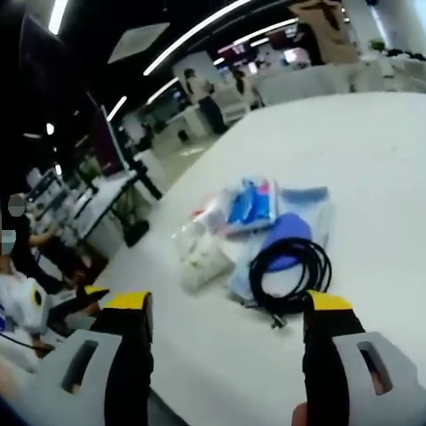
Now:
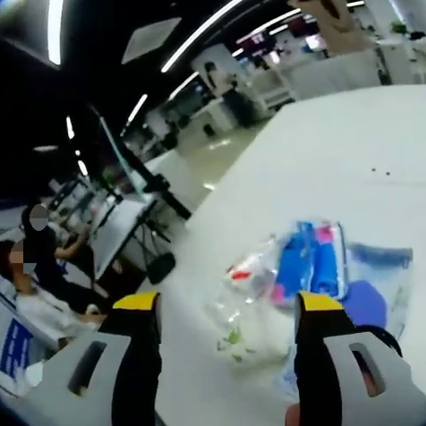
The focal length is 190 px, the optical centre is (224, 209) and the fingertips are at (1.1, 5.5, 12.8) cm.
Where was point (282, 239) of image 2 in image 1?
[231, 192]
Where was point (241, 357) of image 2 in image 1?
[197, 263]
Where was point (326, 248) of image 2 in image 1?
[262, 195]
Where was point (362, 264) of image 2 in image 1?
[289, 204]
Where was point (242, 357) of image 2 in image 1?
[197, 262]
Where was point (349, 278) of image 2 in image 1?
[279, 212]
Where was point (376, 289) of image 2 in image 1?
[301, 217]
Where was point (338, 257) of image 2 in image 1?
[271, 199]
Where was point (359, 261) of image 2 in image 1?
[287, 202]
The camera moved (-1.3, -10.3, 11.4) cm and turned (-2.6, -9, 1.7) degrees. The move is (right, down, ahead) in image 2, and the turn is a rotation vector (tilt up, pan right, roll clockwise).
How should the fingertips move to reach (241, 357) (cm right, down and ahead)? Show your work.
Same point in image 1: (197, 263)
Lens distortion: too large to triangulate
Depth by eye ≈ 16.4 cm
Right of the camera ≈ 1.9 cm
Down from the camera ≈ 16.7 cm
Offset = (right, down, depth) - fingertips = (1.9, 16.7, 16.4) - (1.1, 5.5, 12.8) = (0.8, 11.2, 3.6) cm
Between the fingers? no
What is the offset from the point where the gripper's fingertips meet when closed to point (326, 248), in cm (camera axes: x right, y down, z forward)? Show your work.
Same point in image 1: (262, 195)
Lens distortion: too large to triangulate
Depth by eye ≈ 24.1 cm
Right of the camera ≈ 14.7 cm
Down from the camera ≈ 5.6 cm
Offset = (right, down, depth) - fingertips = (14.7, 5.6, 24.1) - (1.1, 5.5, 12.8) = (13.6, 0.1, 11.3) cm
Between the fingers? no
